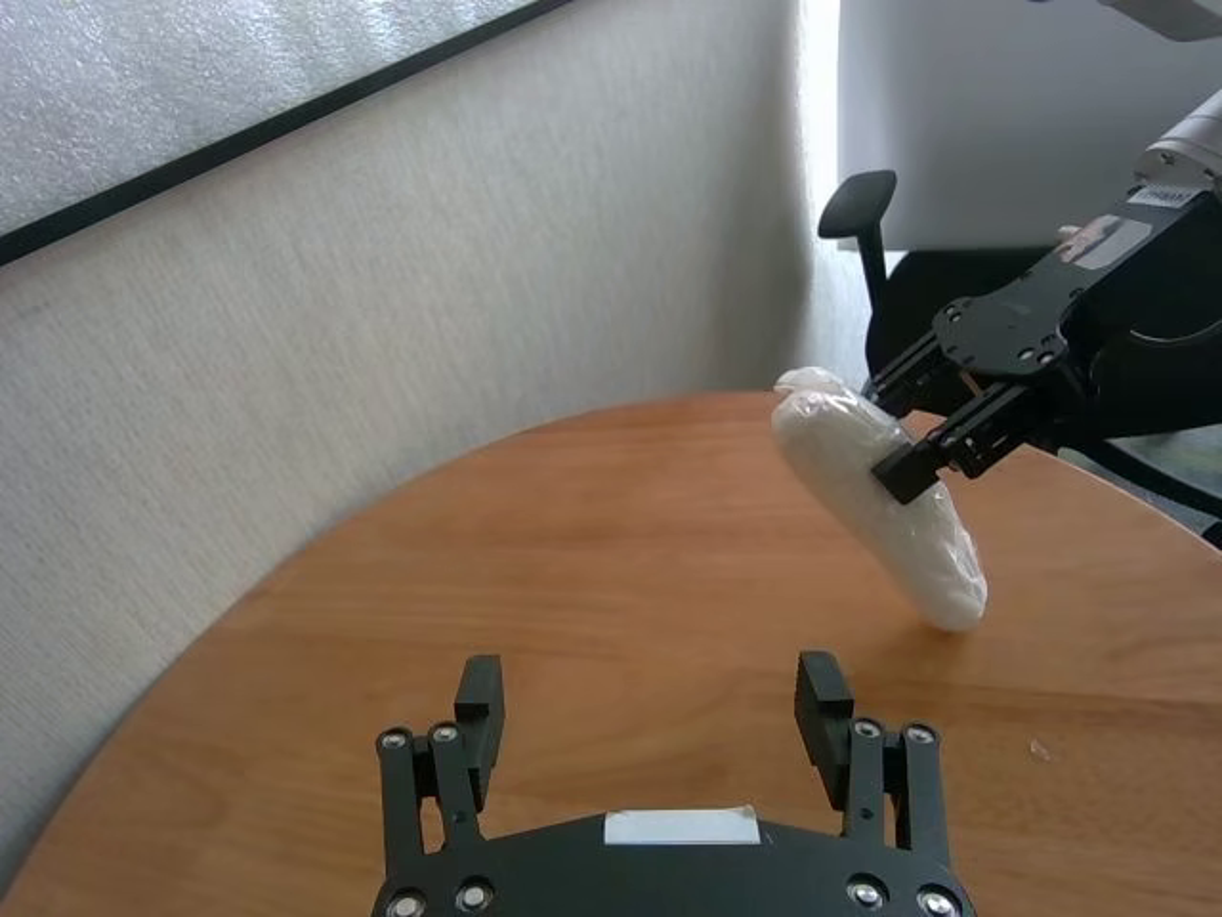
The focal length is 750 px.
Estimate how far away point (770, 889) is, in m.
0.097
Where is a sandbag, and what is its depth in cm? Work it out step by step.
Position in the image: (881, 495)
Edge pixels: (781, 377), (986, 604)
Span in the image = sqrt((986 - 781)^2 + (604 - 377)^2) = 306 px
True span: about 13.4 cm
Depth = focal length * true span / span in the image = 750 * 13.4 / 306 = 32.8 cm
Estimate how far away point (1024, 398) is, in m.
0.264
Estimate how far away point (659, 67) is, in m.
0.825
